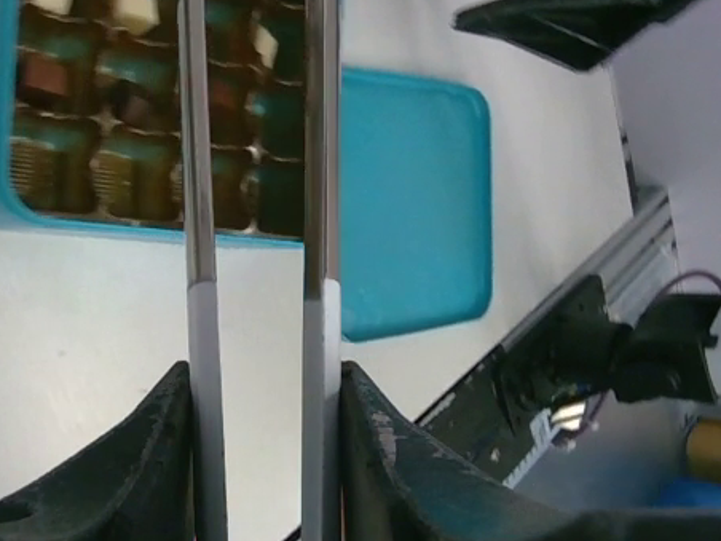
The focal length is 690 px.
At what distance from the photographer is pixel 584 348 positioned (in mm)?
634

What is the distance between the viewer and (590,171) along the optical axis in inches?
28.69

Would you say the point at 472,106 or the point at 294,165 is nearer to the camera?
the point at 294,165

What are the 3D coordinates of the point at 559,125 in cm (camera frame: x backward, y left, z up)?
(-68.1, -18.4, 13.7)

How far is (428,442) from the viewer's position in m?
0.097

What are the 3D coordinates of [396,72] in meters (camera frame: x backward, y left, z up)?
(-0.505, -0.024, 0.142)

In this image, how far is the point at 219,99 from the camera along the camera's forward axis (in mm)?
354

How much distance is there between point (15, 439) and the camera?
0.315 meters

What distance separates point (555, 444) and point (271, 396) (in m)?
0.368

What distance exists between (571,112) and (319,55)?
0.614 meters

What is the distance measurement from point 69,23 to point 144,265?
5.10 inches

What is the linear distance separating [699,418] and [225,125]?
0.821 m

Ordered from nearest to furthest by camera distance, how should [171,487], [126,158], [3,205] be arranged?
[171,487] → [3,205] → [126,158]

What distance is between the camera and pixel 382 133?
49.6cm

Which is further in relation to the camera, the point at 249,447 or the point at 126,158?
the point at 249,447

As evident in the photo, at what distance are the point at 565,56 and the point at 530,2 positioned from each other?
0.154 feet

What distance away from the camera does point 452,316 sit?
56.4cm

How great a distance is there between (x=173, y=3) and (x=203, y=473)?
0.281 m

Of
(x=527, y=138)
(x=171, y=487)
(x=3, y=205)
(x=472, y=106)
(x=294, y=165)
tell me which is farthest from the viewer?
(x=527, y=138)

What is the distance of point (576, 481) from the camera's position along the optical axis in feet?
2.393

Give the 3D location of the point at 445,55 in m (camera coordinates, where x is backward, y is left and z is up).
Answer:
(-0.551, -0.064, 0.168)

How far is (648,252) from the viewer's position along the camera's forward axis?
839 mm

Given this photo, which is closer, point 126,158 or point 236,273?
point 126,158
